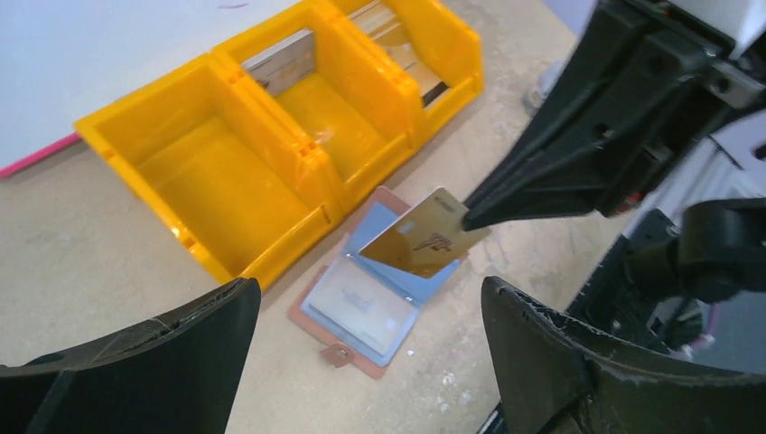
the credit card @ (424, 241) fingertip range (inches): 3
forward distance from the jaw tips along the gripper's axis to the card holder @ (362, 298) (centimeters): 11
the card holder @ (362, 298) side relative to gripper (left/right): left
